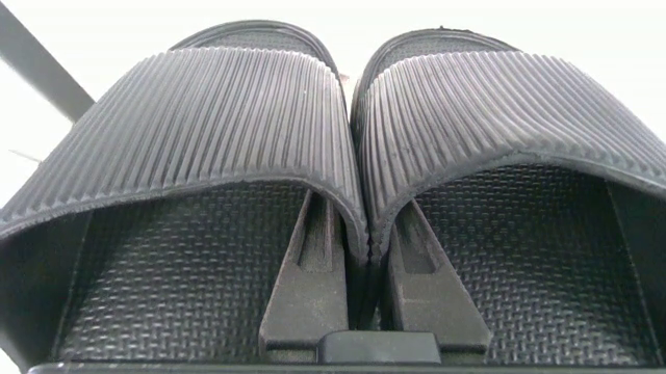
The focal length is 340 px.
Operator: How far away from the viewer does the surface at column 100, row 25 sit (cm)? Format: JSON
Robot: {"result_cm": 40.0}
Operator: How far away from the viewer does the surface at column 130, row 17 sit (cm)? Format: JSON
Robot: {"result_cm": 40.3}
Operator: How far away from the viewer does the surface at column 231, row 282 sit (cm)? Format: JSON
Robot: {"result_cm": 10.7}
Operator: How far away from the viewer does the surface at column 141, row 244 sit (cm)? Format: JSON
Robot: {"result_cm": 11.4}
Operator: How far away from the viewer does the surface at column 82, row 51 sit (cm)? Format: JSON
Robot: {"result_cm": 40.0}
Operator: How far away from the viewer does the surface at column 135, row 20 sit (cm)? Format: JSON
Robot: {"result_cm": 40.3}
